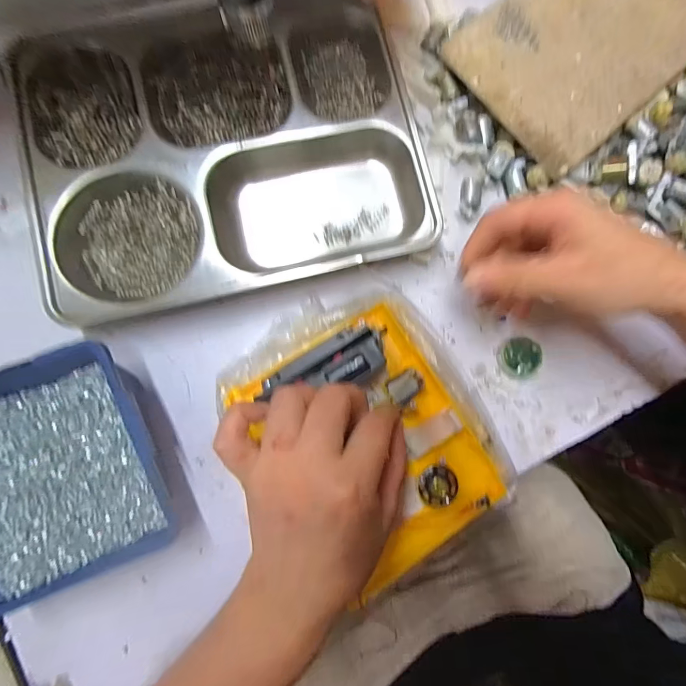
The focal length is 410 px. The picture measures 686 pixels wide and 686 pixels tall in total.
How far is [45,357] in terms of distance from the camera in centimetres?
27.7

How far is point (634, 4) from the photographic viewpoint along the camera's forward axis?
31.4cm

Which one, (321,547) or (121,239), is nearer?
(321,547)

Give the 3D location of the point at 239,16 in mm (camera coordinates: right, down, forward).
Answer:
(-44, -143, 178)

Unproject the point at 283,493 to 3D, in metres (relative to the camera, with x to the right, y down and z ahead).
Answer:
(-0.028, 0.076, 0.219)

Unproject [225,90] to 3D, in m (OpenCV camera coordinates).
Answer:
(-0.091, -0.202, 0.329)

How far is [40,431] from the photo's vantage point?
30.6cm

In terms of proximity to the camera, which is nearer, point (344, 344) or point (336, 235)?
point (344, 344)

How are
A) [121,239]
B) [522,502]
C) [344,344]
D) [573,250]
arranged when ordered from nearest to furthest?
[573,250], [344,344], [121,239], [522,502]

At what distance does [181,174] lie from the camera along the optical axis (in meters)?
0.307

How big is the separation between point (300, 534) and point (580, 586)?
297 millimetres

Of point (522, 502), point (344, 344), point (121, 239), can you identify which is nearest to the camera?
point (344, 344)

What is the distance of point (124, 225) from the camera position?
327 millimetres

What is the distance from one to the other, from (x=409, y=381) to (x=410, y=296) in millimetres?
85

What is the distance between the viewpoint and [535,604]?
349 millimetres

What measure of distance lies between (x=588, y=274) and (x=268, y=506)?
0.687 feet

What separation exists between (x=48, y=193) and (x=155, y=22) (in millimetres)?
147

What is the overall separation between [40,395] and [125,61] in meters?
0.249

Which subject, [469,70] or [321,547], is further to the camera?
[469,70]

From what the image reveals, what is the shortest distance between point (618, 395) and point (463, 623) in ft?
0.769

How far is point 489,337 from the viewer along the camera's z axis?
334mm

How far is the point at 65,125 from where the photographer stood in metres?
0.316

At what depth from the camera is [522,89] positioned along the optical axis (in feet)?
1.009
